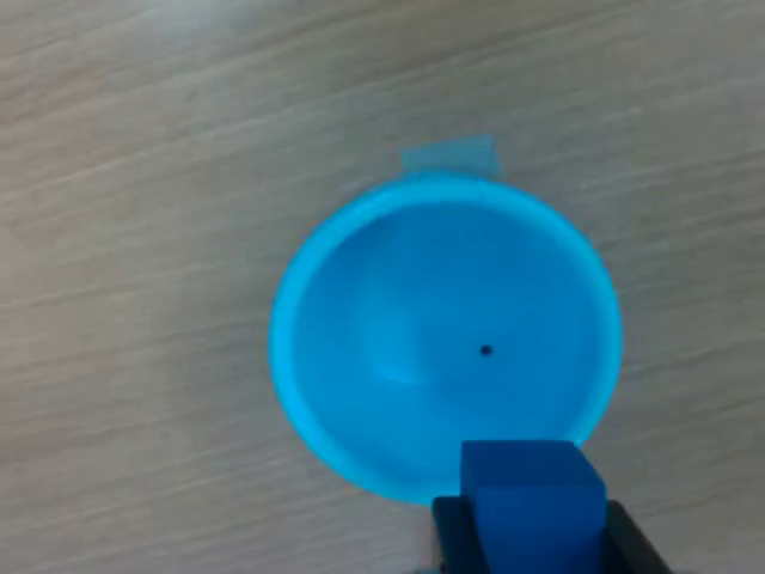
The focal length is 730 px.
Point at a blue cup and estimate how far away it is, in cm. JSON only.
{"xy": [445, 316], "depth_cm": 27.8}
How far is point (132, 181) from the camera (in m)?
0.268
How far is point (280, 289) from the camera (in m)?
0.204
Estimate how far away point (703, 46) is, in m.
0.250
